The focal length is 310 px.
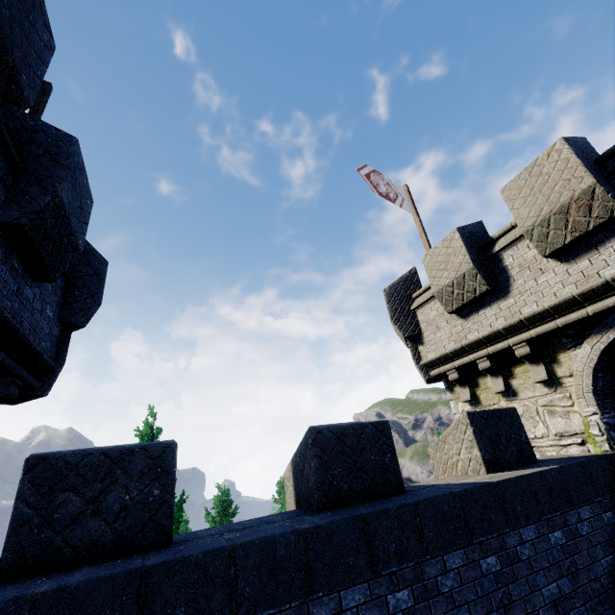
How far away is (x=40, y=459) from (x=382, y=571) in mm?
3586

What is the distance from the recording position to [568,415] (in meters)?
6.21

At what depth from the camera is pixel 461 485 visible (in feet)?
13.6

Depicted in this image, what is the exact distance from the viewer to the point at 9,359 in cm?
430

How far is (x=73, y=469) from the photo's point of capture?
10.1 ft

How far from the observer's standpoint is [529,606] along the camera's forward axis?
11.7 ft

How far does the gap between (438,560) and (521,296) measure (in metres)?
5.55

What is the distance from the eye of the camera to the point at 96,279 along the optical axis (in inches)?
267

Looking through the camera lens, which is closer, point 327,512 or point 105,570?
point 105,570

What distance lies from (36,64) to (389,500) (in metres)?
6.30

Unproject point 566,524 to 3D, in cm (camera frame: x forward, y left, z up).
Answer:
(429, -362, -303)

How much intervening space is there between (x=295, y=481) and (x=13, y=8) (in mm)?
5977

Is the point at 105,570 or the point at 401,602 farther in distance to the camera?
the point at 401,602

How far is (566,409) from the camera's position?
246 inches

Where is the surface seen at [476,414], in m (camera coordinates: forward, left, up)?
(5.41, -2.96, -1.88)

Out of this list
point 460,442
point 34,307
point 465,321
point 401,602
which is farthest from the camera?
point 465,321

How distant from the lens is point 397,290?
10133mm

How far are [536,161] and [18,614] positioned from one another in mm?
9185

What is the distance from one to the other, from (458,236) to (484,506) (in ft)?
19.5

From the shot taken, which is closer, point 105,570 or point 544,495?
point 105,570

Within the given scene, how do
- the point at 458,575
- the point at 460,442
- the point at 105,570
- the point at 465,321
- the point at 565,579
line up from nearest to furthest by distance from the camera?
the point at 105,570 → the point at 458,575 → the point at 565,579 → the point at 460,442 → the point at 465,321

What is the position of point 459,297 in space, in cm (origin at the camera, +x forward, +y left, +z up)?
(778, -385, 26)

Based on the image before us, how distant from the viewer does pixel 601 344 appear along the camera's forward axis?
575cm
